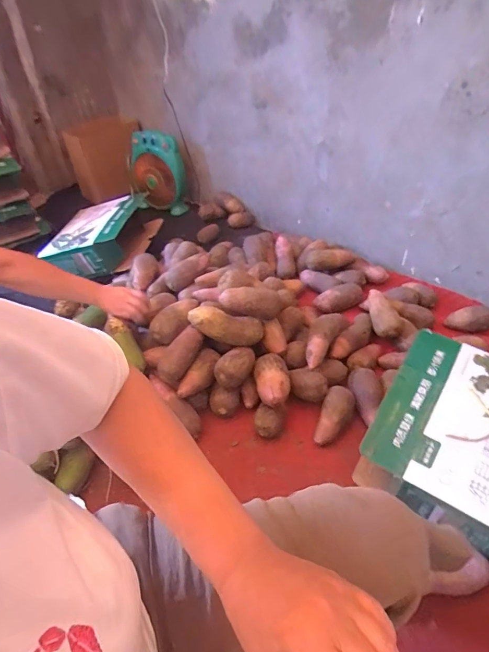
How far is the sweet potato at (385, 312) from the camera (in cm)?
114.2
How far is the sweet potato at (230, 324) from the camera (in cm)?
99.3
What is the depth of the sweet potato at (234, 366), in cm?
97.2
